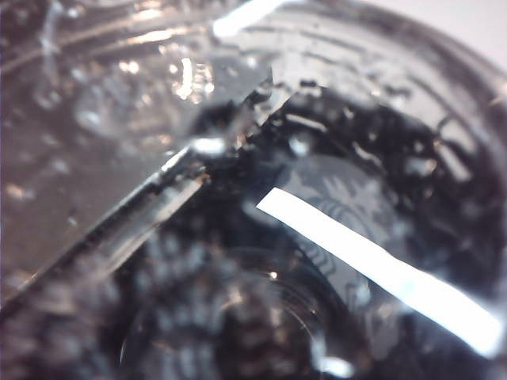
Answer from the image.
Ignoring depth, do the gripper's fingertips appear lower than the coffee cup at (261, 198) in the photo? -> Yes.
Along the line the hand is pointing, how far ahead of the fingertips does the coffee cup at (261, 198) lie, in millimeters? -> It's 85 millimeters.
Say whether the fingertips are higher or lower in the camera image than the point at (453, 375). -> In the camera image, the fingertips appear higher than the point at (453, 375).
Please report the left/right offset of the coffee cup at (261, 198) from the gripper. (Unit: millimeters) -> 9 millimeters right.
